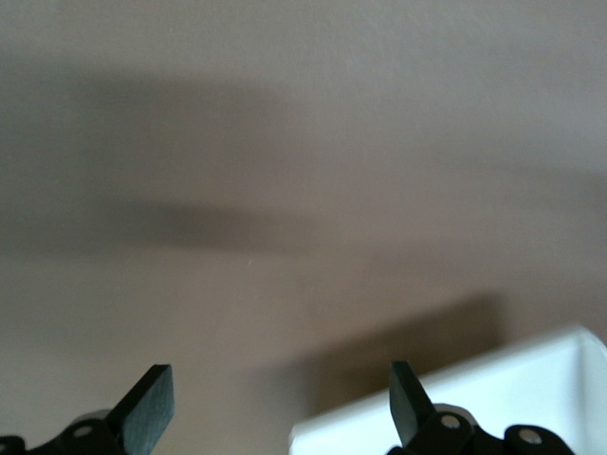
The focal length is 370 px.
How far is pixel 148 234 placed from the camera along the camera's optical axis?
0.996 feet

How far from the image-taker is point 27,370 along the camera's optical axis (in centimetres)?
35.2

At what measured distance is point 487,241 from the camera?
1.110ft

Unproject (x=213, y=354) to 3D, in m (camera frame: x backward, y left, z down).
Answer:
(-0.366, 0.092, 0.123)

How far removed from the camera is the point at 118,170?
0.278 m

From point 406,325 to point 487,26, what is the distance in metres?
0.269

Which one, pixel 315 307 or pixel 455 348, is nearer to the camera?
pixel 315 307

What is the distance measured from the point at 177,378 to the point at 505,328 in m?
0.348

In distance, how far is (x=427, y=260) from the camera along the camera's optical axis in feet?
1.118

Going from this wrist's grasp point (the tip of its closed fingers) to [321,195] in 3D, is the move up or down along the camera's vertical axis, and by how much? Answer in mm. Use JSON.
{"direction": "up", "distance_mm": 92}

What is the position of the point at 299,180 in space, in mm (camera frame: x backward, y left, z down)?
(-296, 6, -41)

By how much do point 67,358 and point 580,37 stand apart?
514 mm

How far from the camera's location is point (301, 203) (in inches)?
12.00

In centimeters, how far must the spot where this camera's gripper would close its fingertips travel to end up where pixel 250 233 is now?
16.4

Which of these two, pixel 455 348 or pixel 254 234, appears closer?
pixel 254 234

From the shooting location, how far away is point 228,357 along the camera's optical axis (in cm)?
36.9

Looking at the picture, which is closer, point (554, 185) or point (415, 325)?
point (554, 185)

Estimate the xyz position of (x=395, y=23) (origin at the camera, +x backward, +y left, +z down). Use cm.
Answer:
(-25.4, -6.2, -14.5)

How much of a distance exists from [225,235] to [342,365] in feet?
0.629

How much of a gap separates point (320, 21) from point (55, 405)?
437 millimetres

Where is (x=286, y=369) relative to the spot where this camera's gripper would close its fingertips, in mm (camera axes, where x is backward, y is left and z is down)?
(-219, 10, 82)

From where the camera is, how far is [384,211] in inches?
12.42

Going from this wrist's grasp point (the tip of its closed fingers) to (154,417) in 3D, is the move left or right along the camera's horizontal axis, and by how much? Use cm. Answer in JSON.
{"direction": "left", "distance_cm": 4.5}

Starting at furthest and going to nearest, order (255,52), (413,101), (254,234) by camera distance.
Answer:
1. (254,234)
2. (413,101)
3. (255,52)

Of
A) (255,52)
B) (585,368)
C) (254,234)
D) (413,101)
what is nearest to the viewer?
(255,52)

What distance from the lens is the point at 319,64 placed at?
0.855 ft

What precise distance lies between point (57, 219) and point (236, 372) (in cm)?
21.8
